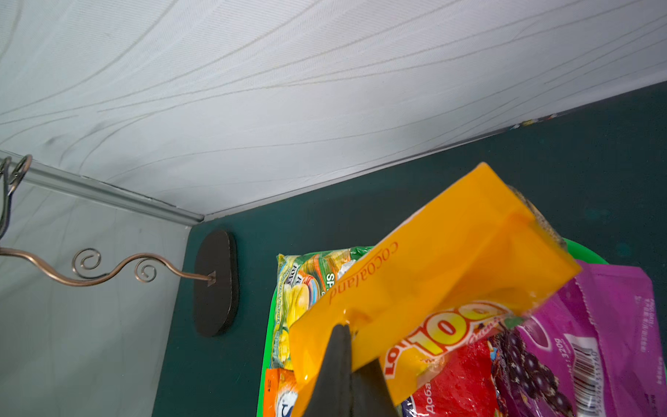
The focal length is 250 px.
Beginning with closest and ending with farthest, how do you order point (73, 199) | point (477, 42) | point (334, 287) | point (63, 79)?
point (334, 287) → point (477, 42) → point (63, 79) → point (73, 199)

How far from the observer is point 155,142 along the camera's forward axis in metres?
0.432

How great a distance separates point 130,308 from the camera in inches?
23.14

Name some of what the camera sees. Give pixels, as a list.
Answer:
- yellow-orange bag (436, 268)

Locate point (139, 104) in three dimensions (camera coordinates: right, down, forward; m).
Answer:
(-0.270, -0.136, 0.353)

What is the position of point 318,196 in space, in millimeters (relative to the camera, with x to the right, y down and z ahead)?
(-29, -24, 511)

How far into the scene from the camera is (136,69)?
30.1 cm

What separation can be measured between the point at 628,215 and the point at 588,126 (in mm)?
118

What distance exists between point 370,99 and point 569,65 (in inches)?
9.02

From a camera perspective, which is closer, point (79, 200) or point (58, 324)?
point (58, 324)

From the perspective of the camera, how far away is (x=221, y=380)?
487 millimetres

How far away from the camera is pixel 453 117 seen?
0.342 meters

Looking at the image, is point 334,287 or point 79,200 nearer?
point 334,287

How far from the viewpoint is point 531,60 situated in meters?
0.264

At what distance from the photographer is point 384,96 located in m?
0.312

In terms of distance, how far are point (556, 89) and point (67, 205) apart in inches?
34.46

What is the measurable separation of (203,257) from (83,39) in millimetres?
437

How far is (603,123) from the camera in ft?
0.990
